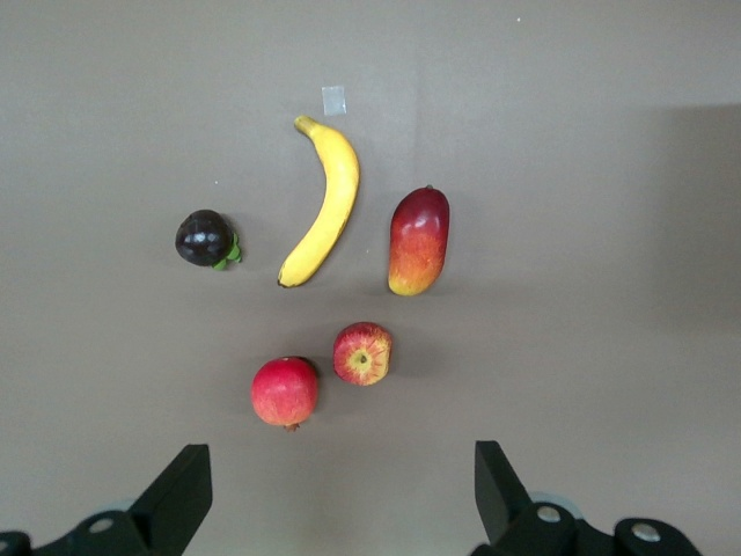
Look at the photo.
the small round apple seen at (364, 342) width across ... 6.3 cm.
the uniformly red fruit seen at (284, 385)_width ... 7.5 cm.
